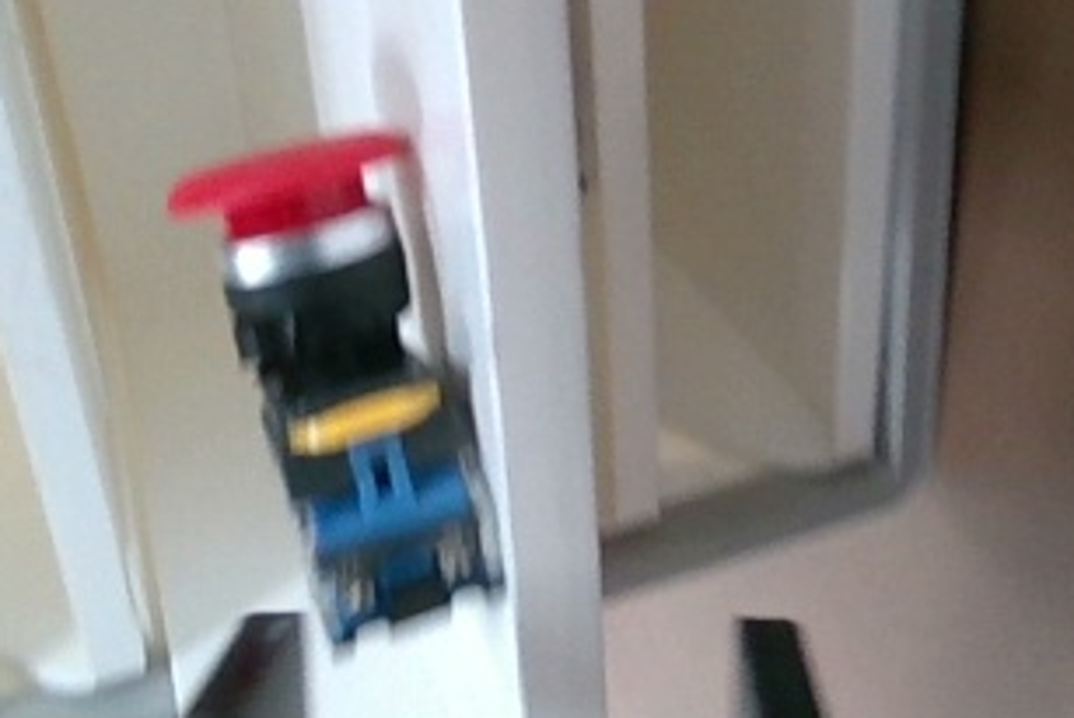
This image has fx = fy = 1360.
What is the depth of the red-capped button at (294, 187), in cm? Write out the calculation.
True size ≈ 2.8 cm
Edges: (174, 215), (365, 171)
Apparent size = √((365 − 174)² + (215 − 171)²) = 196 px
Distance = focal length × true size ÷ apparent size = 1360 × 2.8 ÷ 196 = 19.4 cm
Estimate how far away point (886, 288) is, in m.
0.359
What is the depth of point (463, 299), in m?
0.186
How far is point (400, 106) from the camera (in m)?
0.206
